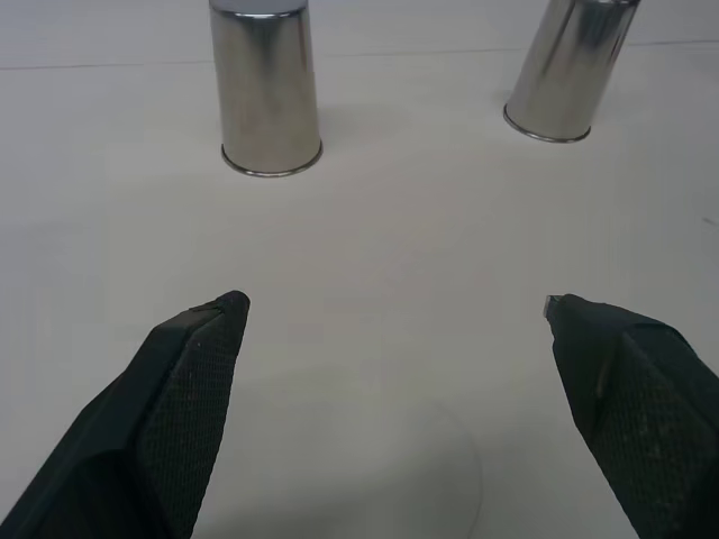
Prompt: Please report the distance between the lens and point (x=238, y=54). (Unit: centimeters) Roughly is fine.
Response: 20 centimeters

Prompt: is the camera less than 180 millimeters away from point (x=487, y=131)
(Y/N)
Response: N

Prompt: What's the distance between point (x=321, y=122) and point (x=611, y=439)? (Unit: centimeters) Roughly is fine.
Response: 24 centimeters

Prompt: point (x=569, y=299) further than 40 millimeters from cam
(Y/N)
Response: Y

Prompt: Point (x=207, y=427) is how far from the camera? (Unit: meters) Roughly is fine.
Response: 0.08 meters

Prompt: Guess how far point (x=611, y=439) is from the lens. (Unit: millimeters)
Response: 75 millimeters

